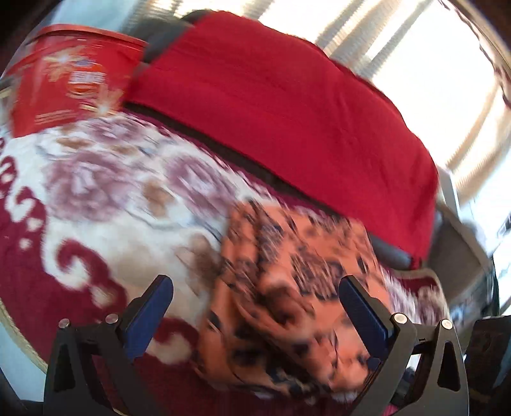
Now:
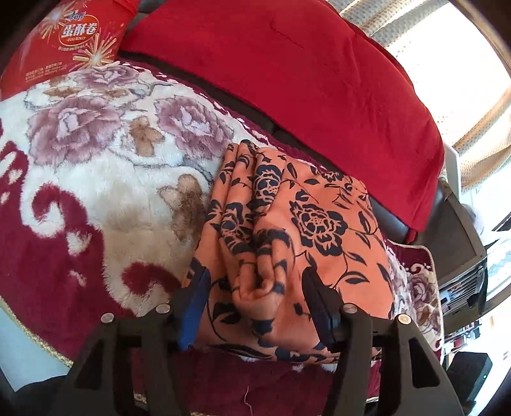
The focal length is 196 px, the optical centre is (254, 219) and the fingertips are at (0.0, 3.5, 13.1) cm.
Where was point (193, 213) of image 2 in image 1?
[206, 271]
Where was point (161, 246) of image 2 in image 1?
[180, 301]
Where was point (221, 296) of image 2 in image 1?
[237, 343]
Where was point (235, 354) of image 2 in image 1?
[252, 392]
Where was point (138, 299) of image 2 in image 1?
[162, 348]
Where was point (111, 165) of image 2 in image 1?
[129, 226]
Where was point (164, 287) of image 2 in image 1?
[184, 338]
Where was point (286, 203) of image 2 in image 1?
[288, 256]
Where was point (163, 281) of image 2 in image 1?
[184, 332]
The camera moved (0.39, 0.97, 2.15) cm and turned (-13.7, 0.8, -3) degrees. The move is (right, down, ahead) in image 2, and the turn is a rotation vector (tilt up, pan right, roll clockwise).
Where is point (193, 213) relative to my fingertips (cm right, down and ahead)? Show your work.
Same point in image 1: (206, 271)
Lens distortion: small
Corrected for the turn = (206, 271) rotated by (13.7, -0.8, 3) degrees = (203, 221)
Disparity in x = 203 − 193 = 10 px
Pixels from centre = 203 − 254 = -51 px
Depth = (focal length × move right − pixels from centre × move ahead) / disparity = (196 × 0.39 − (-51) × 2.15) / 10 = (76.44 − (-109.65)) / 10 = 186.09 / 10 = 18.6 cm
Right of the camera ≈ -6.0 cm
Down from the camera ≈ -0.6 cm
From the fingertips = (right, down, depth) − fingertips = (-6.0, -0.6, 18.6) − (0.0, 3.5, 13.1) = (-6.0, -4.1, 5.5) cm
Between the fingers? no
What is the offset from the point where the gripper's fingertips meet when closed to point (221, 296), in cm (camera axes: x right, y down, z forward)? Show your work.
Same point in image 1: (237, 343)
Lens distortion: too large to triangulate
Estimated depth ≈ 13.1 cm
Right of the camera ≈ -2.4 cm
Down from the camera ≈ 5.4 cm
From the fingertips = (right, down, depth) − fingertips = (-2.4, 5.4, 13.1) − (0.0, 3.5, 13.1) = (-2.4, 1.9, 0.0) cm
Between the fingers? no
